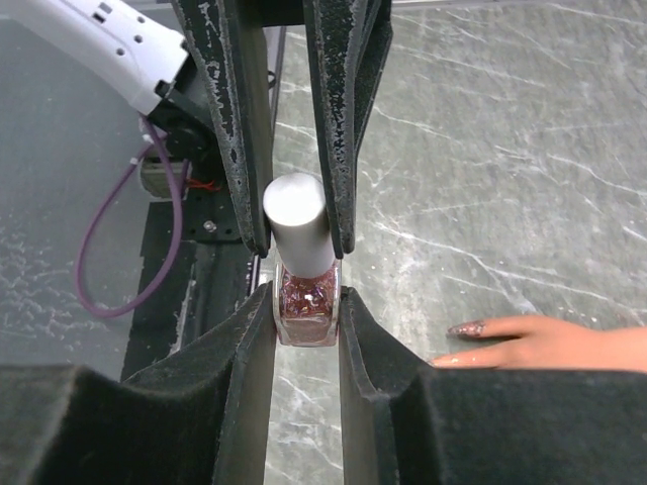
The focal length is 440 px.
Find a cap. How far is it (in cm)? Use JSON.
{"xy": [294, 199], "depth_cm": 10.6}
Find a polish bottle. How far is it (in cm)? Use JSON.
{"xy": [306, 285], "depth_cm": 12.9}
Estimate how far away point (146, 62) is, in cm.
34.9
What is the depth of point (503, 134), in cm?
48.6
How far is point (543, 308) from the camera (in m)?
0.411
